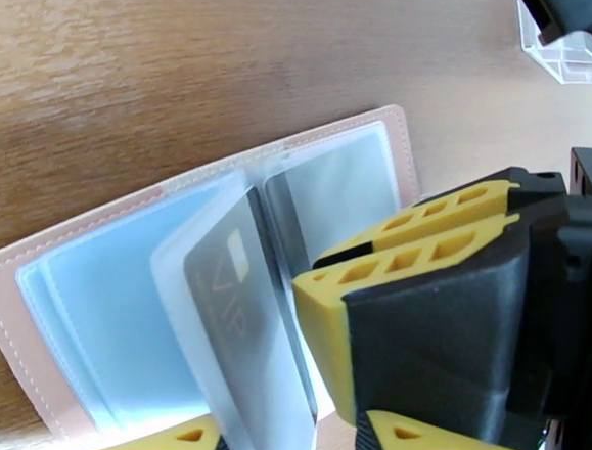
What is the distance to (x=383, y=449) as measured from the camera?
0.070 metres

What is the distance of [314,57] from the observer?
140mm

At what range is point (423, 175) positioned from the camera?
0.590ft

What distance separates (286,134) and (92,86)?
6.3cm

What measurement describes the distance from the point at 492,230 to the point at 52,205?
0.335 ft

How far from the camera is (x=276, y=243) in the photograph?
0.423ft

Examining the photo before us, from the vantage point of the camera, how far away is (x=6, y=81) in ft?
0.276

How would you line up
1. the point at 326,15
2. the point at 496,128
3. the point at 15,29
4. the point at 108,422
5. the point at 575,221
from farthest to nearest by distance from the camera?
the point at 496,128, the point at 326,15, the point at 108,422, the point at 15,29, the point at 575,221

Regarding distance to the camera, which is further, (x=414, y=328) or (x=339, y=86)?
(x=339, y=86)

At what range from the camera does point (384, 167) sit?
6.22 inches

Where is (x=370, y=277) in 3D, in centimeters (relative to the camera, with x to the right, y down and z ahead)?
(1.5, 1.1, 8.7)

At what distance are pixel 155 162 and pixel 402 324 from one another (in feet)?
0.252

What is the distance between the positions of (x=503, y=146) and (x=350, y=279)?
0.176m

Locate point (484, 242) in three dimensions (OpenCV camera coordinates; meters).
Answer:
(0.035, 0.004, 0.075)

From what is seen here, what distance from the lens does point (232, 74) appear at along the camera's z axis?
0.404 feet

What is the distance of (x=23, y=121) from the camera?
0.089 meters

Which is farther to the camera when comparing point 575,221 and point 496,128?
point 496,128

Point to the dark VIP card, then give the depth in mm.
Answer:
[237, 317], 95 mm
